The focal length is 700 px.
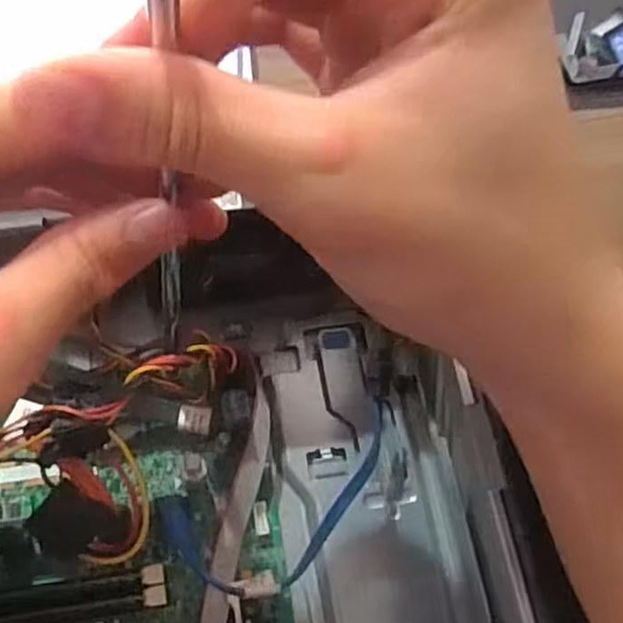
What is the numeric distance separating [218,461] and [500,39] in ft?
0.673

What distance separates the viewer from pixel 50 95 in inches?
4.60

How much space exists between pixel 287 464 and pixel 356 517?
36 millimetres

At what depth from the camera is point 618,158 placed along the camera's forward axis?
16.97 inches

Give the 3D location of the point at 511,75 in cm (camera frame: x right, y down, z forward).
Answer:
(3.6, -4.3, 13.3)

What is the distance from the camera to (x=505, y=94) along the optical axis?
0.132 meters

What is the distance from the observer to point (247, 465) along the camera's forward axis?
27.5 centimetres

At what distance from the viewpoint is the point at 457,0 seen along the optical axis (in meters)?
0.128

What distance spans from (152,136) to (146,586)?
0.180 meters

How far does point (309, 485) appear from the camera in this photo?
293 mm

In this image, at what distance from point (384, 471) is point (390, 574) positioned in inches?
1.60

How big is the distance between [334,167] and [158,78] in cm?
3.5

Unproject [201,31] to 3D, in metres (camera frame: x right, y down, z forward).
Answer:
(-0.021, -0.052, 0.131)

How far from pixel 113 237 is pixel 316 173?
59 millimetres

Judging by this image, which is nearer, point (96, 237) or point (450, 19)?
point (450, 19)

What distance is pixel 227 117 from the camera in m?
0.124

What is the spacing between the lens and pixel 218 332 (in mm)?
314

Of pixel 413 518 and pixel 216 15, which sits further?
pixel 413 518

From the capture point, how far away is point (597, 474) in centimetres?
16.5

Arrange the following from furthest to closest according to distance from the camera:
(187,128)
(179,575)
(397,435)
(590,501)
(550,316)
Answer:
(397,435), (179,575), (590,501), (550,316), (187,128)

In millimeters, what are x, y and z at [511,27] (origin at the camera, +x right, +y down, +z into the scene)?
(36, -52, 132)

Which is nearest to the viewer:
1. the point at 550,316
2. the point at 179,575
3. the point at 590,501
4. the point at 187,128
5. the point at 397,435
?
the point at 187,128

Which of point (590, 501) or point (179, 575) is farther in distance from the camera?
point (179, 575)
